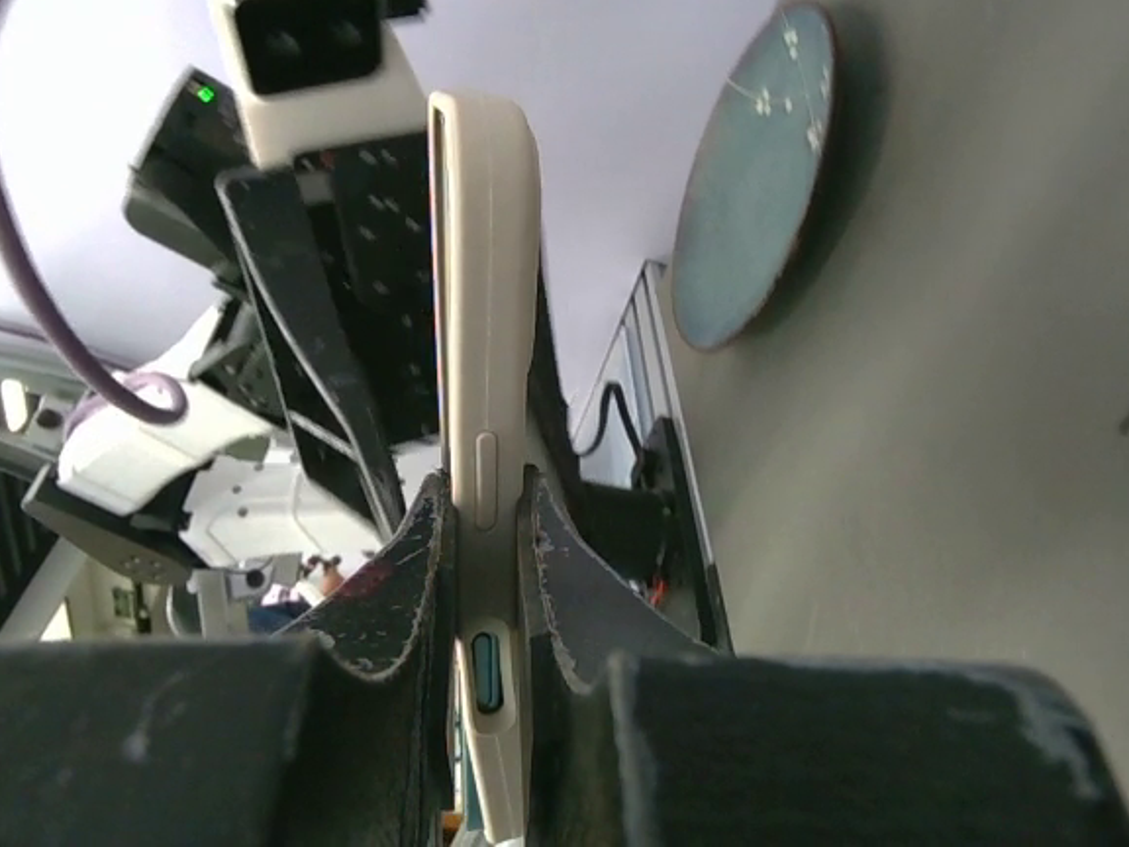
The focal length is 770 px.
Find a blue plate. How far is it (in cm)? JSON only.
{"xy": [757, 161], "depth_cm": 49.5}
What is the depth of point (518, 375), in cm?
11.2
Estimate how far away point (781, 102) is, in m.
0.472
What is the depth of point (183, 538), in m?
0.514
